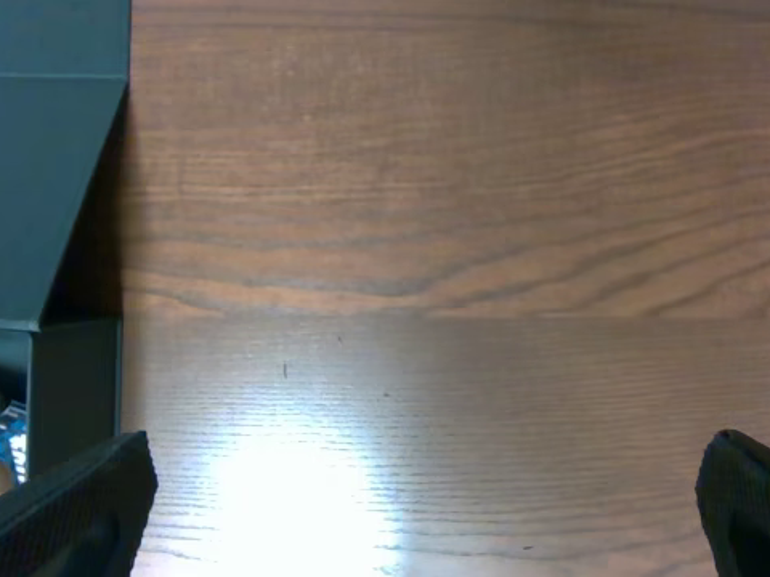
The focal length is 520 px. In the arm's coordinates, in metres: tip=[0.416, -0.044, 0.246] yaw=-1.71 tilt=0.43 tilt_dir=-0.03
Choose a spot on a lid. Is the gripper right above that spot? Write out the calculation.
Lid: pixel (8, 66)
Going straight down, the gripper lands at: (418, 339)
Error right in the image ≈ -0.290 m
Error up in the image ≈ 0.190 m
Image right, in the arm's axes = (cos(yaw), sin(yaw)) = (cos(-1.71), sin(-1.71)) = (-0.139, -0.990)
Image up, in the arm's axes = (-sin(yaw), cos(yaw)) = (0.990, -0.139)
Move = error right × image right + error up × image up = -0.290 × (-0.139, -0.990) + 0.190 × (0.990, -0.139) = (0.228, 0.261) m
Goal = tip + move = (0.416, -0.044) + (0.228, 0.261) = (0.644, 0.217) m
Length of the move = √(0.228² + 0.261²) = 0.347 m
Lined up (within 0.02 m)? 0.347 ≥ 0.02, so no
